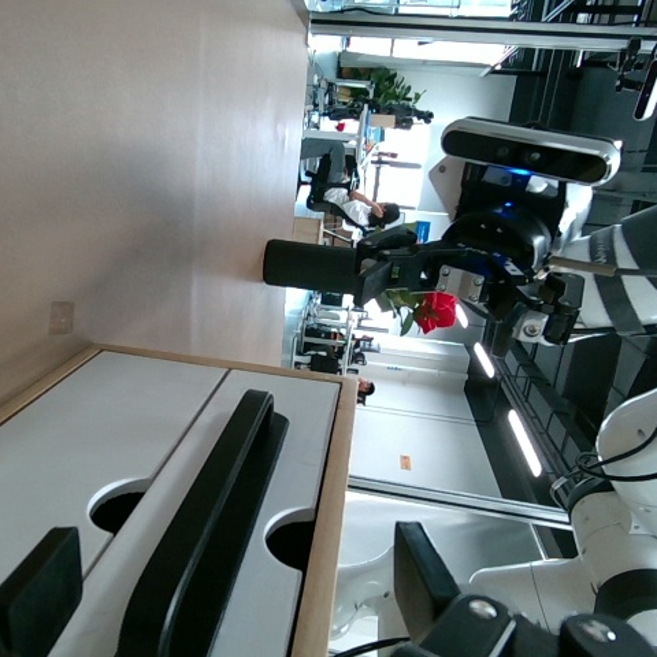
the bar @ (208, 527) forward offset from fingertips along the gripper's pointing direction: 2.8 centimetres.
L/R offset from the gripper to the bar @ (208, 527): Left: 1.3 centimetres.
